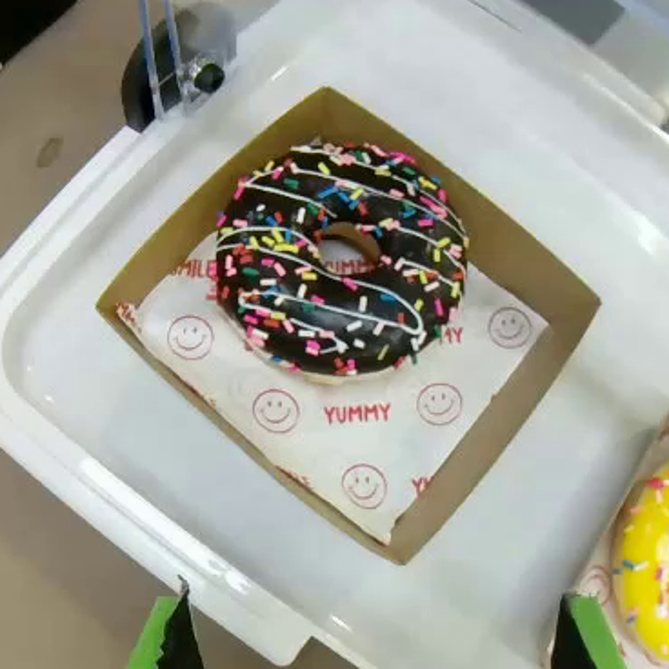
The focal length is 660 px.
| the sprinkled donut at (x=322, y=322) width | 89 millimeters. |
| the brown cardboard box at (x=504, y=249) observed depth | 253 millimeters. |
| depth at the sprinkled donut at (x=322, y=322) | 217 millimeters. |
